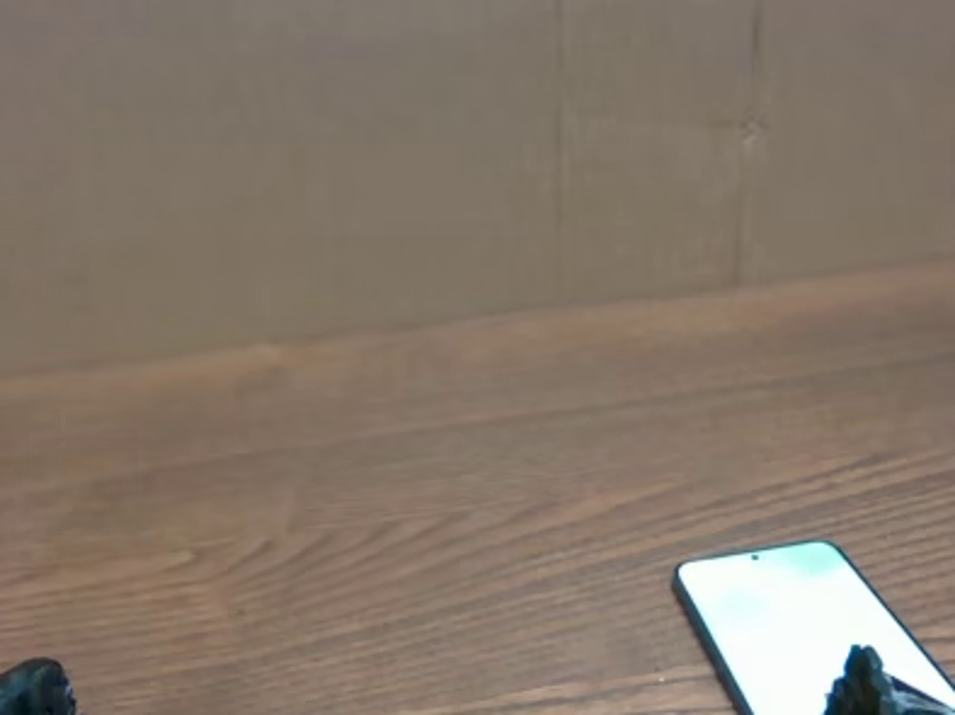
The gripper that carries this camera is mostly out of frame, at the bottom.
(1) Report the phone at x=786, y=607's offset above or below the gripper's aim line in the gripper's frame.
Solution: The gripper should go 134 millimetres down.
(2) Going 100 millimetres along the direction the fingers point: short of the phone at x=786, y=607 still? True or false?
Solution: true
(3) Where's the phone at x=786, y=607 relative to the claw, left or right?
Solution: The answer is right.
